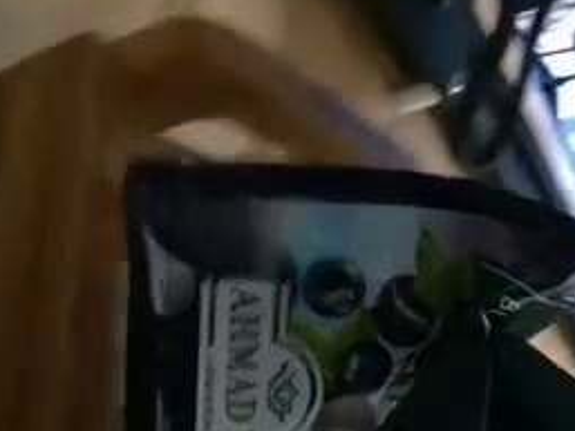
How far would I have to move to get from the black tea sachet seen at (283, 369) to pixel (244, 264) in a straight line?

1.7 centimeters.

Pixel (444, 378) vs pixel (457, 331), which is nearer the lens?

Pixel (444, 378).

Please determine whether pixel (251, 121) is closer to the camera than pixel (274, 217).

Nope.

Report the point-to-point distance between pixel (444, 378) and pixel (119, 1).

13.4 centimeters.

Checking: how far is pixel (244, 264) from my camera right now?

11.3 centimeters.

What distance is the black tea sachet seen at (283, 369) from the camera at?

11.1 centimeters.

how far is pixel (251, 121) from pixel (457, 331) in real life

5.4 centimeters.

